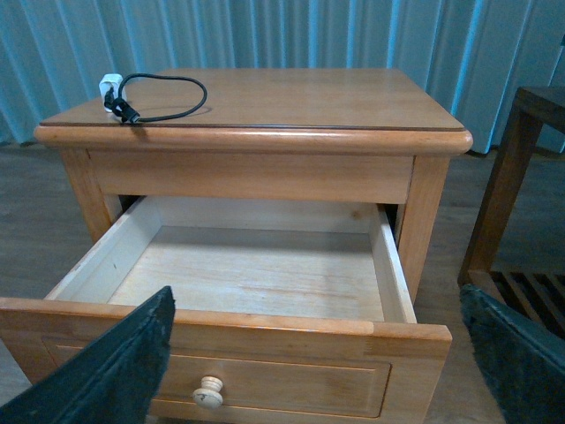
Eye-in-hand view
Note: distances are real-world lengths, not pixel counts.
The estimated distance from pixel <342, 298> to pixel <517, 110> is 54 cm.
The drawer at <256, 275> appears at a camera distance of 46 cm.
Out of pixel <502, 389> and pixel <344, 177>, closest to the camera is pixel <502, 389>.
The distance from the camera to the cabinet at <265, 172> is 40 cm.
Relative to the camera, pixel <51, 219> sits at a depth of 122 cm.
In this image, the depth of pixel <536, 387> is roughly 7 cm.
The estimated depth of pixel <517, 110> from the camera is 66 cm.
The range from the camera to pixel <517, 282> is 85 cm.
